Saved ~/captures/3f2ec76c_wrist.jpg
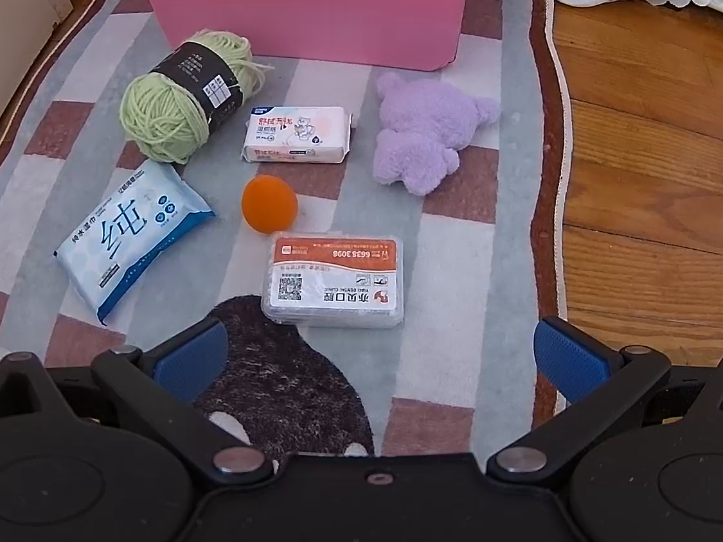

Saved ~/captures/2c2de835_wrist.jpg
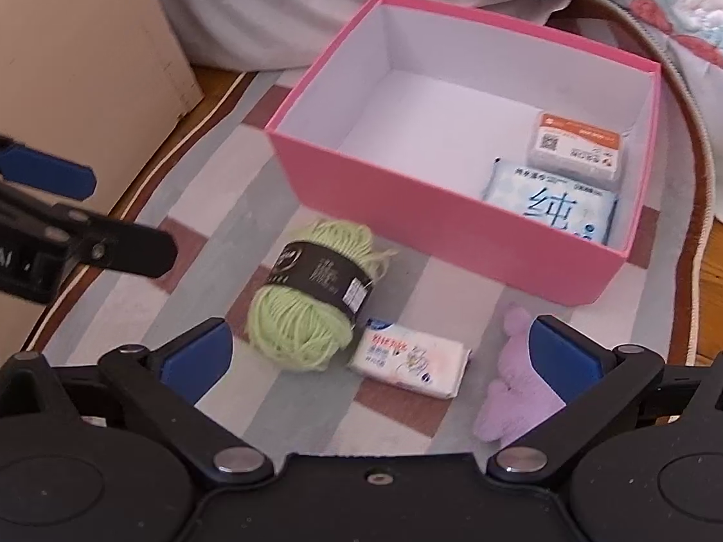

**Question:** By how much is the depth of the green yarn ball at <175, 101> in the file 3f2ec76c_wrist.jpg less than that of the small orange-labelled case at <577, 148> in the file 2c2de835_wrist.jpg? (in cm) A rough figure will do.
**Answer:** 9

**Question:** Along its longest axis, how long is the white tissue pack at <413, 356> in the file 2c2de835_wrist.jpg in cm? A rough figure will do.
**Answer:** 8

